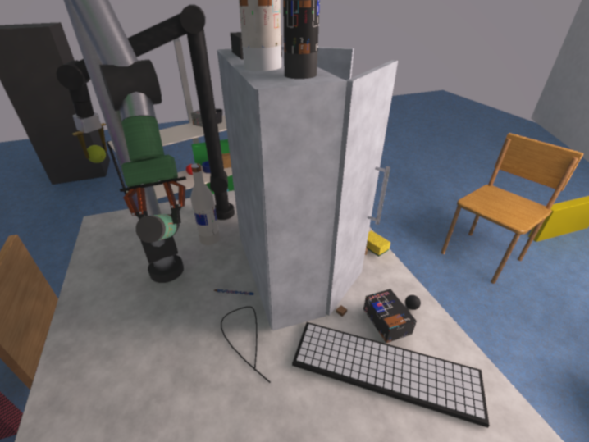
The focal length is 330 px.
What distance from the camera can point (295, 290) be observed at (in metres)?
0.826

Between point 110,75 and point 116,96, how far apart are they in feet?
0.115

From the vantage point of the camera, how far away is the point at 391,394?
2.436ft

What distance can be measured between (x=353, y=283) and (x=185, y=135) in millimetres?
1441

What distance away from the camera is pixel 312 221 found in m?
0.715

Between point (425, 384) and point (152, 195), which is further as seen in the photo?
point (152, 195)

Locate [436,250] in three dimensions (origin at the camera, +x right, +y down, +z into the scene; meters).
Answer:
(1.088, 0.232, 2.564)

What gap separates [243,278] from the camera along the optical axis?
1.048 metres

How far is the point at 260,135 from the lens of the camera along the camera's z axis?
1.872ft

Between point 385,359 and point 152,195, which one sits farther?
point 152,195

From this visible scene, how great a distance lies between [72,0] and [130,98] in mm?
187

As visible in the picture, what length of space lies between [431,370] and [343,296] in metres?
0.296

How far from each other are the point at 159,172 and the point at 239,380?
516mm

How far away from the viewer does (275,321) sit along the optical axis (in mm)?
870

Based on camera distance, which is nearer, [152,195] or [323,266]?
[323,266]

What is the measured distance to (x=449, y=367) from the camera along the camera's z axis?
2.600ft

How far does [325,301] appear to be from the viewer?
89.1 cm

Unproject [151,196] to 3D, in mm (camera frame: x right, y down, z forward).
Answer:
(-390, -66, 871)

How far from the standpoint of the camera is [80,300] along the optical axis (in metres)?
0.967

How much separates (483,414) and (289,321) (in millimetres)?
475

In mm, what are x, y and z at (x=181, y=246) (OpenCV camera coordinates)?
(-414, 94, 1176)
